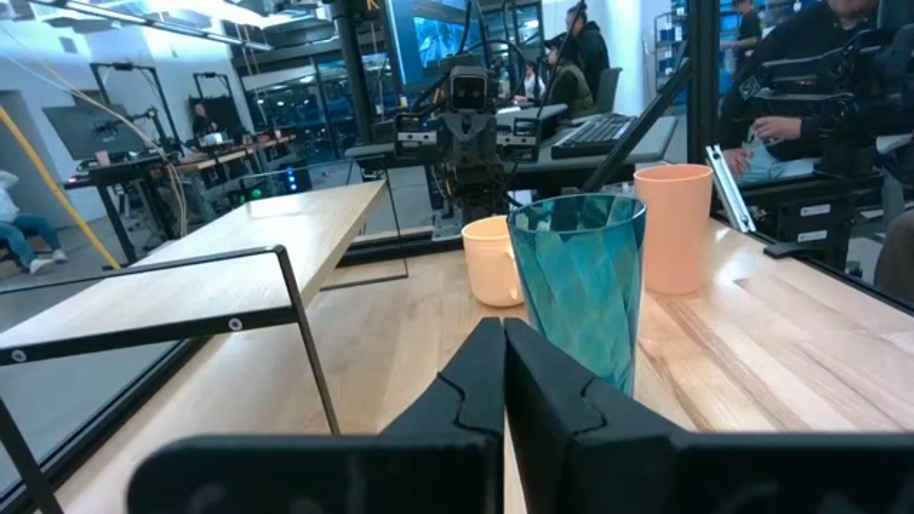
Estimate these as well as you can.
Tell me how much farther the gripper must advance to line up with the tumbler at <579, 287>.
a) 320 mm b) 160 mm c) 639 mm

b)

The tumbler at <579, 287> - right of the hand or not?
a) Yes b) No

a)

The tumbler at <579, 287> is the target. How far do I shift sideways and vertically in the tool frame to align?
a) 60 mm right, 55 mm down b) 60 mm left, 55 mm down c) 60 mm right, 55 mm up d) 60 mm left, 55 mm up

a)

